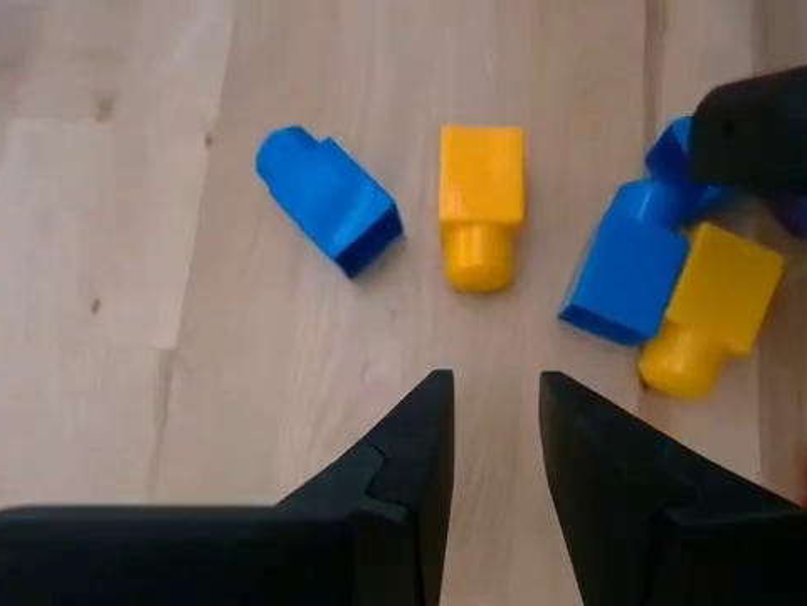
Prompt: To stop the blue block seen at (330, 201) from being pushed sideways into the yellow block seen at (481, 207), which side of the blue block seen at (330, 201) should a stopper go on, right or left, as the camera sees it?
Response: Right.

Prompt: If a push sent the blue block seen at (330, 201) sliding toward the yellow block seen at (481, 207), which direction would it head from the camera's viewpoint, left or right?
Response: Right.

